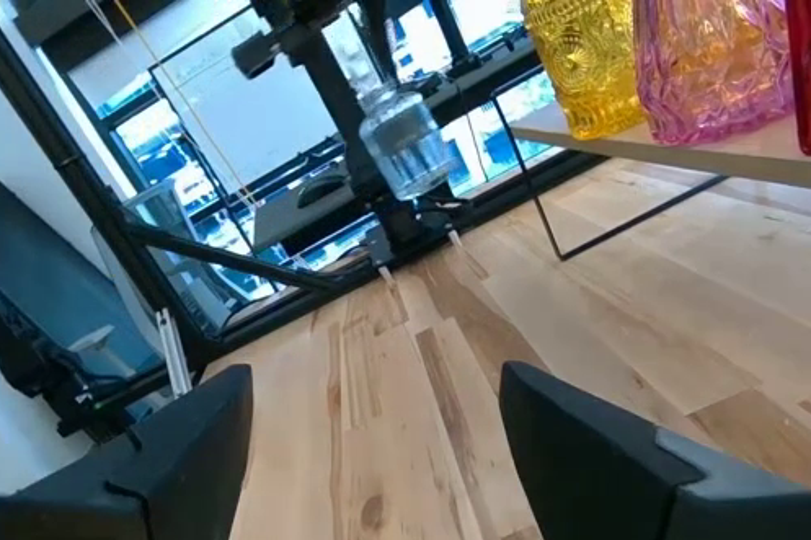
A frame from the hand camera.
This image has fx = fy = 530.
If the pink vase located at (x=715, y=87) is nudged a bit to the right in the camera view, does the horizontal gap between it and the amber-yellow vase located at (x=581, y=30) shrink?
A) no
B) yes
A
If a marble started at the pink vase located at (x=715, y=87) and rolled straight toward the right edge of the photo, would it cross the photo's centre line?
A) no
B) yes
A
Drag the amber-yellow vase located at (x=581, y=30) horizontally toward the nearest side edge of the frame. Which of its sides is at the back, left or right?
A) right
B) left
B
